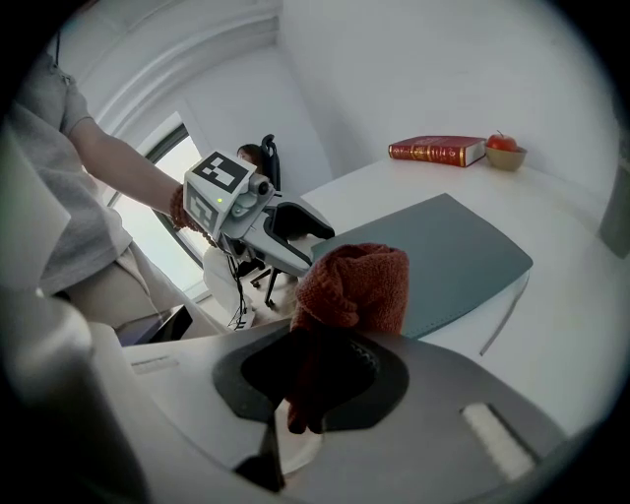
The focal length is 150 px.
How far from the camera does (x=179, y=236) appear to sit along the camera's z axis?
1.497 meters

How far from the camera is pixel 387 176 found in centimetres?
34.9

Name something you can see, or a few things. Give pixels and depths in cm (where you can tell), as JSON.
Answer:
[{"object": "rust-red cloth", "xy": [353, 286], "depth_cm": 8.4}, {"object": "grey notebook", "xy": [444, 246]}]

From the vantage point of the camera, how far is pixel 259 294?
1317 millimetres

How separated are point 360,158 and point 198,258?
7.128 ft

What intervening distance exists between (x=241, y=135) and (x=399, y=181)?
1.363 m

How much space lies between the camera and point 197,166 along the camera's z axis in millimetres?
128

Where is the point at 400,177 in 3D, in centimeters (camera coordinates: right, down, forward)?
(20.5, -17.1, 31.7)

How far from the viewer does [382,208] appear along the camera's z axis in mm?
247

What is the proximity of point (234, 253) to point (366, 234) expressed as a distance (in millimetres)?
179

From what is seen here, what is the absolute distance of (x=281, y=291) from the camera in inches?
48.37

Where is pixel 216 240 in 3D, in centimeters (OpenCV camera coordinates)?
(-13.1, -0.9, 17.4)

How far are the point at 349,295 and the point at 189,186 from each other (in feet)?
0.617

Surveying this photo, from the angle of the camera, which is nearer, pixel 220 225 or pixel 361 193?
pixel 220 225

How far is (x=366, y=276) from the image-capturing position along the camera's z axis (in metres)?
0.085

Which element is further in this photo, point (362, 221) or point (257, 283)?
point (257, 283)

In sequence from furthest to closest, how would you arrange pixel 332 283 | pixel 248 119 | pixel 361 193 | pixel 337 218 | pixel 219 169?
1. pixel 248 119
2. pixel 361 193
3. pixel 337 218
4. pixel 219 169
5. pixel 332 283

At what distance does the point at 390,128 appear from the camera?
544 mm
